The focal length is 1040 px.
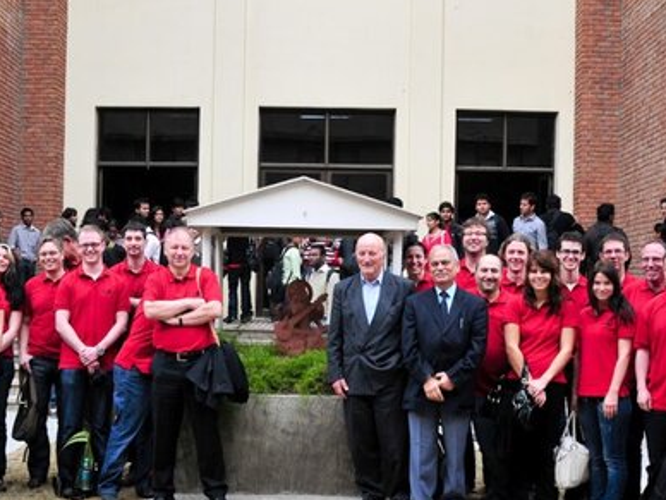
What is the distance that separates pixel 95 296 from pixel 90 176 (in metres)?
9.66

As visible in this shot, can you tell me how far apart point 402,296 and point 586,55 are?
1049cm

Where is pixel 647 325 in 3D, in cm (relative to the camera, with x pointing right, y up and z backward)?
(215, -52, -722)

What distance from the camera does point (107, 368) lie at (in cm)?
795

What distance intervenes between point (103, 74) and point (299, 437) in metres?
10.7

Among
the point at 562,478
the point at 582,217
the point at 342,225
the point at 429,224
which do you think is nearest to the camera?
the point at 562,478

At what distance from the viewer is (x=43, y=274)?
8276 mm

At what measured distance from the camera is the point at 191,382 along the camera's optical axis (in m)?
7.46

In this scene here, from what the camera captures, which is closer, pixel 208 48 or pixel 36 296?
pixel 36 296

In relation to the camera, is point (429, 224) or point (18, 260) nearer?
point (18, 260)

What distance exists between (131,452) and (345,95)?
394 inches

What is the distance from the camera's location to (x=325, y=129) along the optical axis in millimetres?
17202

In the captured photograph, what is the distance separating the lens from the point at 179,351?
7.48 m

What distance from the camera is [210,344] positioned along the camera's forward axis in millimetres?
7545

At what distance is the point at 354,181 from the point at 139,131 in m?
3.67

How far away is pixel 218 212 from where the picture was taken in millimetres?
8837

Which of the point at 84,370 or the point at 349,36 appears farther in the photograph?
the point at 349,36

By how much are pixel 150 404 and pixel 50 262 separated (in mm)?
1407

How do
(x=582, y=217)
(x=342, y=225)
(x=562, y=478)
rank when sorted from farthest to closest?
(x=582, y=217), (x=342, y=225), (x=562, y=478)

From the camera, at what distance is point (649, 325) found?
7210 millimetres

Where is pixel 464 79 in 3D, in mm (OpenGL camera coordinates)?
(2106, 2731, -16937)

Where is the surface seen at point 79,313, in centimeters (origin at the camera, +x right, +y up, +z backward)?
(-194, -49, -790)

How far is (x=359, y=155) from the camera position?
56.4 ft
